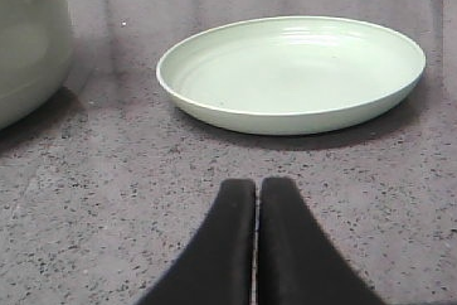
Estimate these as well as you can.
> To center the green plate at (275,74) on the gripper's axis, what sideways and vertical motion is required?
0.02 metres to the right, then 0.11 metres down
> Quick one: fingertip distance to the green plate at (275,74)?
Around 0.38 metres
